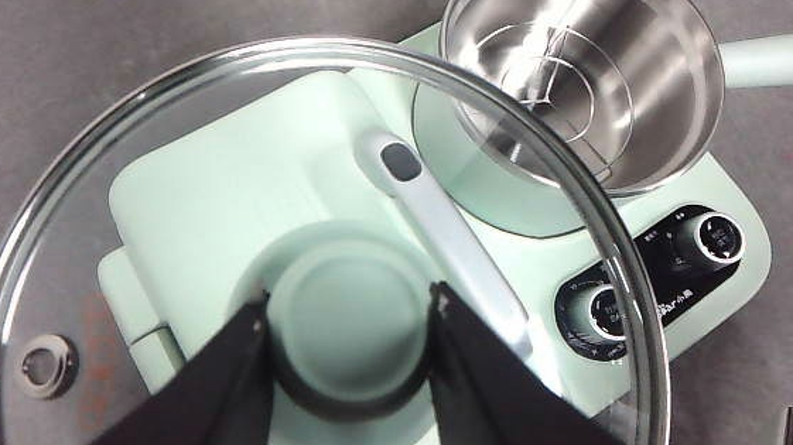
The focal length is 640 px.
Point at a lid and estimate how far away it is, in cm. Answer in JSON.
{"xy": [266, 167], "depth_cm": 36.6}
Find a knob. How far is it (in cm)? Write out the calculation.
Pixel: (710, 242)
Edges: (709, 212), (709, 271)
Span in the image = 271 - 212 = 59 px
True span ≈ 3.6 cm
Distance = focal length · true span / span in the image = 640 · 3.6 / 59 = 39.1 cm
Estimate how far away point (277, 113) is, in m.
0.378
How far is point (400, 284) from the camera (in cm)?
11.3
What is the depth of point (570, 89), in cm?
40.8
